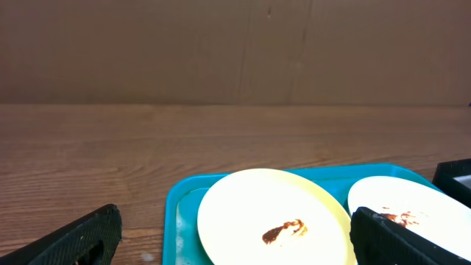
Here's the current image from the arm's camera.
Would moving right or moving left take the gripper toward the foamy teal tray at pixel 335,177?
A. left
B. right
B
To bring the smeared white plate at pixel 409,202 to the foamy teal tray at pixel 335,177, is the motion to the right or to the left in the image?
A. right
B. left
B
